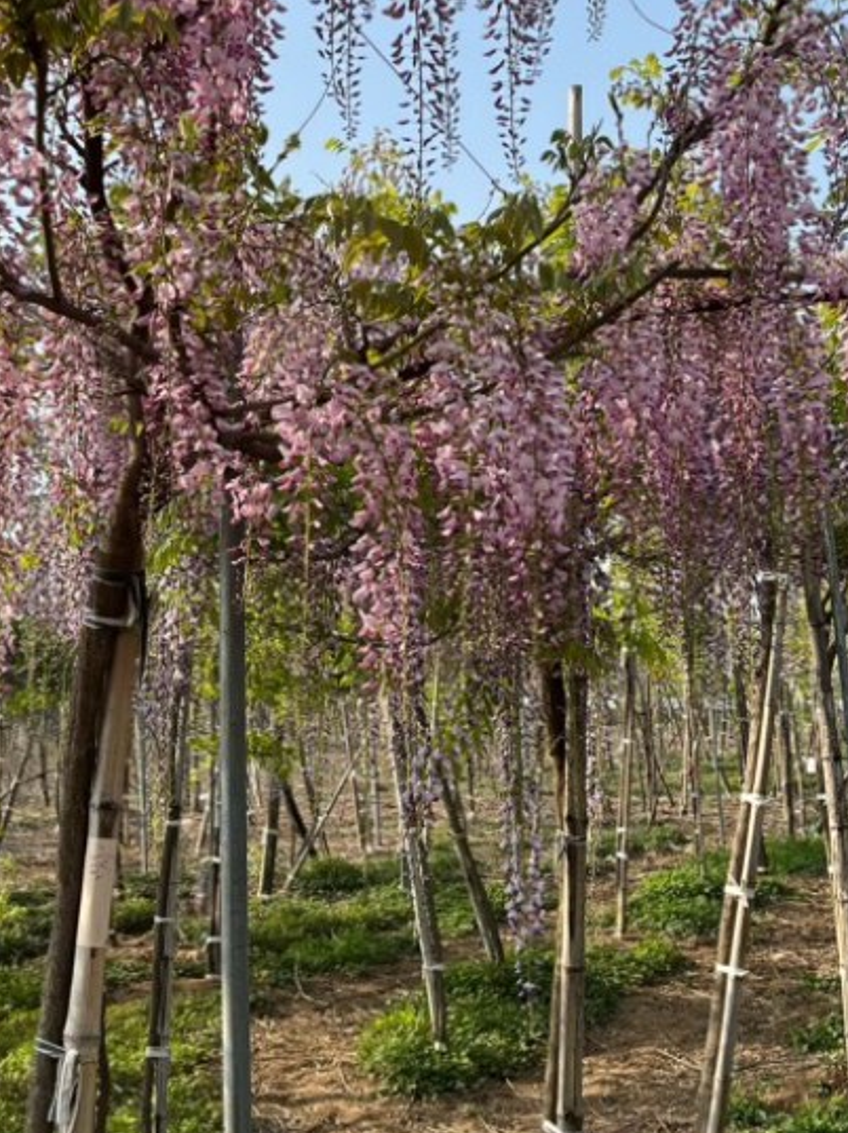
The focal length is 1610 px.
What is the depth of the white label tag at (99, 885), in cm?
295.5
